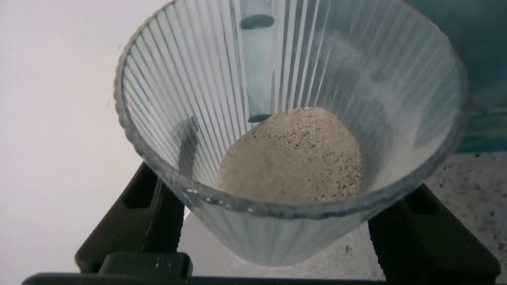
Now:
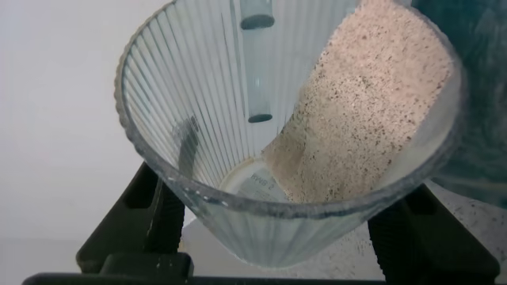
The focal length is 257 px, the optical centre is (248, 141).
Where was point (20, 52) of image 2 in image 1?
out of view
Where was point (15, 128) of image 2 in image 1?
out of view
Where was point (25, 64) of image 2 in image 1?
out of view
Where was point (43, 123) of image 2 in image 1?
out of view
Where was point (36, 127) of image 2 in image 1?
out of view
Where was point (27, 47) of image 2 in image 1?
out of view
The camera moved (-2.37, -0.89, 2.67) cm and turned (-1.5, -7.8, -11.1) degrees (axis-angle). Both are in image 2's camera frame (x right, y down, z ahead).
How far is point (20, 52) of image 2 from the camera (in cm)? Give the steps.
In image 1: out of view, so can't triangulate
Depth by eye ≈ 30.5 cm
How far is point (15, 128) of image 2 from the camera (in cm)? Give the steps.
In image 1: out of view, so can't triangulate
Depth by eye ≈ 37.4 cm
